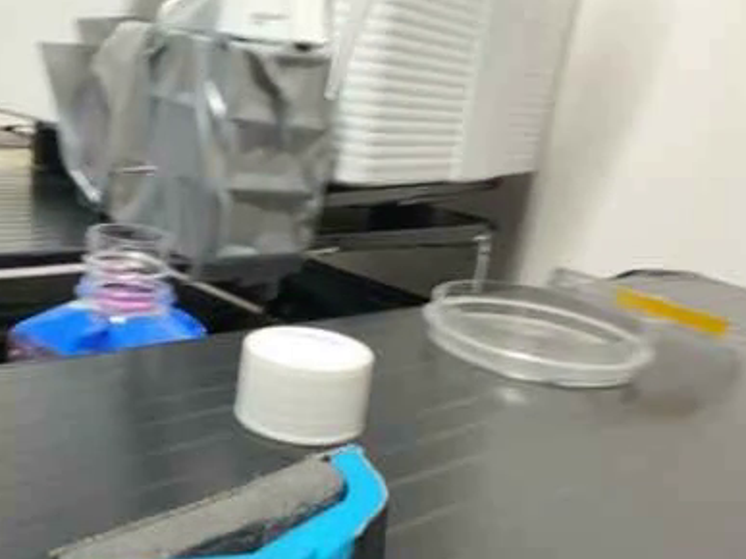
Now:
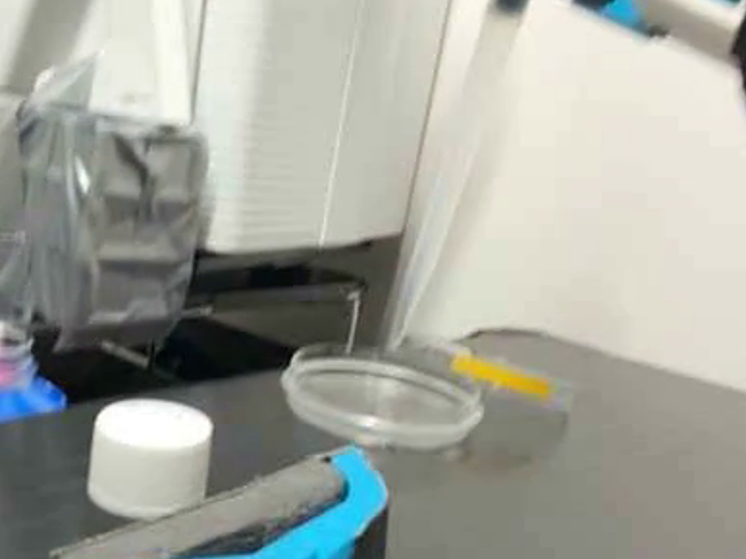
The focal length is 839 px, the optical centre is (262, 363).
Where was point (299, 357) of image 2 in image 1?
[441, 292]
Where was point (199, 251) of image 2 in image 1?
[330, 184]
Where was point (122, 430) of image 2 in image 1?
[273, 354]
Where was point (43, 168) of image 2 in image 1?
[173, 95]
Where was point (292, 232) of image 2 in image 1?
[425, 164]
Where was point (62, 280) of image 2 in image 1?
[192, 211]
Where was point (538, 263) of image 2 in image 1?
[692, 200]
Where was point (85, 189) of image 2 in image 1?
[217, 113]
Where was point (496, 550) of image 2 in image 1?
[684, 494]
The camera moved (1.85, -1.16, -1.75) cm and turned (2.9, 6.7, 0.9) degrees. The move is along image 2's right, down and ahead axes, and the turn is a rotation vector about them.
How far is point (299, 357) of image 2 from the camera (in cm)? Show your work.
Match in image 1: (441, 292)
Lens distortion: small
With the camera's turn undone = (441, 292) rotated by (-2.9, -6.7, -0.9) degrees = (339, 334)
Shift in x = 339 - 299 = 40 px
Pixels from centre = 339 - 262 = 77 px
Depth = (focal length * move right - pixels from centre * move ahead) / shift = (839 * 1.85 - 77 * (-1.75)) / 40 = (1552.15 - (-134.75)) / 40 = 1686.9 / 40 = 42.2 cm
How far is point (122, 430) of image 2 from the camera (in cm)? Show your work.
Match in image 1: (273, 354)
Lens distortion: small
With the camera's turn undone = (273, 354) rotated by (-2.9, -6.7, -0.9) degrees = (175, 397)
Shift in x = 175 - 122 = 53 px
Pixels from centre = 175 - 262 = -87 px
Depth = (focal length * move right - pixels from centre * move ahead) / shift = (839 * 1.85 - (-87) * (-1.75)) / 53 = (1552.15 - 152.25) / 53 = 1399.9 / 53 = 26.4 cm
